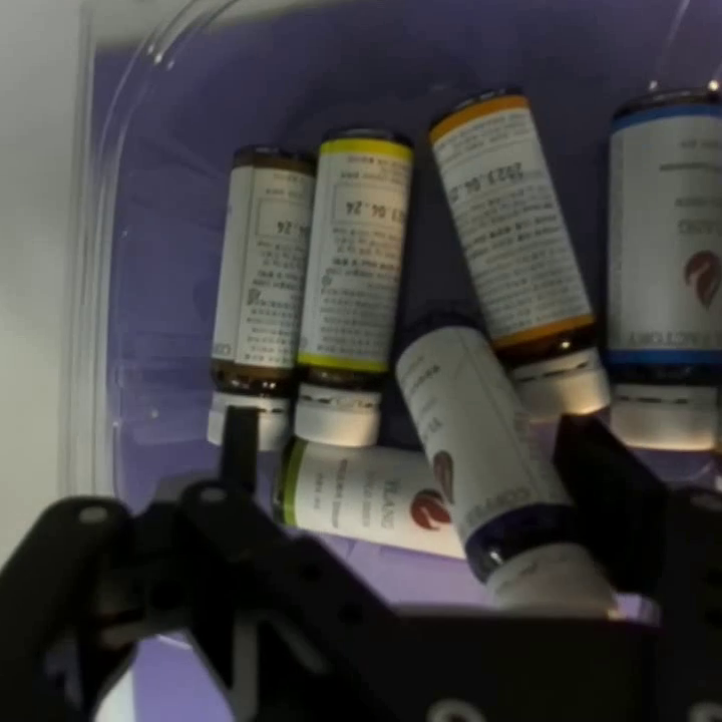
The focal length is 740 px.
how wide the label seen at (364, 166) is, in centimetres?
Looks like 2.3 centimetres.
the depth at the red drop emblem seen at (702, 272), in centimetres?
It's about 15.7 centimetres away.
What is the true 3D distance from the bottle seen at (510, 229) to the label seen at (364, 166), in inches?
Roughly 1.5 inches.
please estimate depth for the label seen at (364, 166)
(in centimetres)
It's roughly 17.8 centimetres from the lens.
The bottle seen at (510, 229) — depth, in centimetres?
It's 17.0 centimetres away.
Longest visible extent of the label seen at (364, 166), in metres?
Roughly 0.056 metres.
